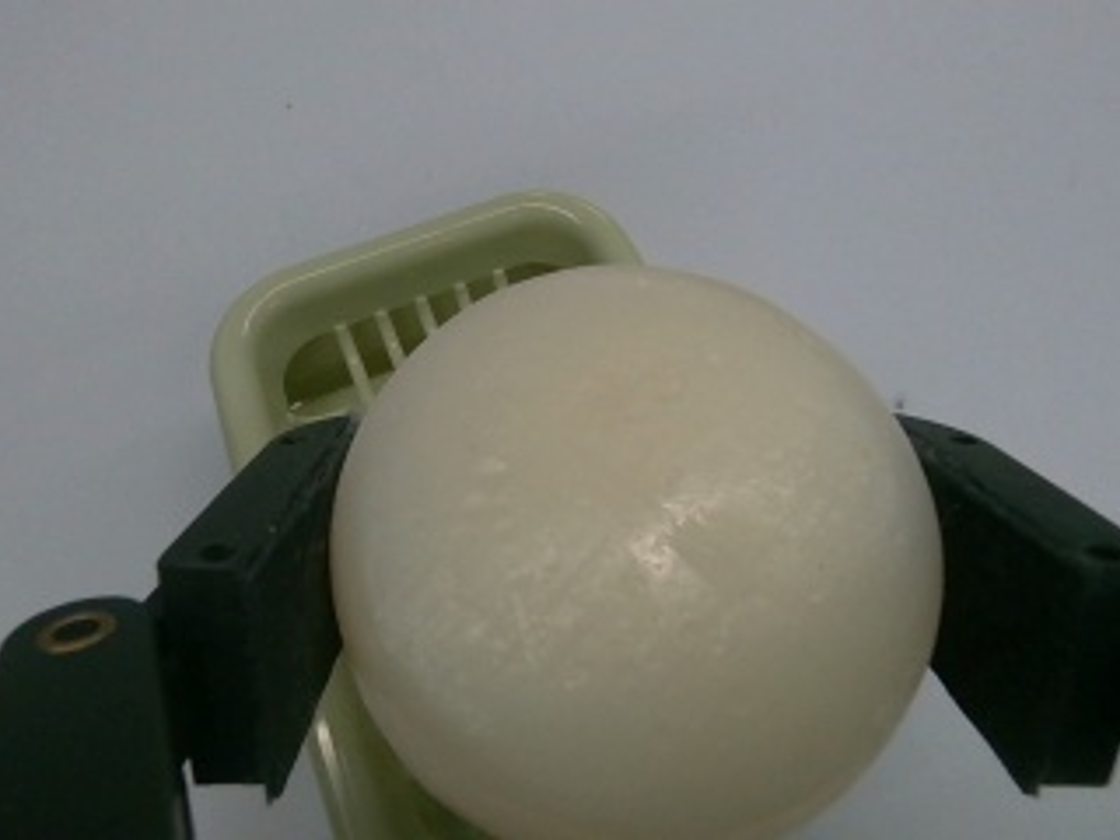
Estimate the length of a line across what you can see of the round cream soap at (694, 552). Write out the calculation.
Real size ~ 6.1 cm
Opposite edges: (334, 552), (939, 552)
Size in the image = 939 - 334 = 605 px
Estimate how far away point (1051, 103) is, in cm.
21.2
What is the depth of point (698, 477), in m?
0.070
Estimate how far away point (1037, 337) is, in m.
0.179
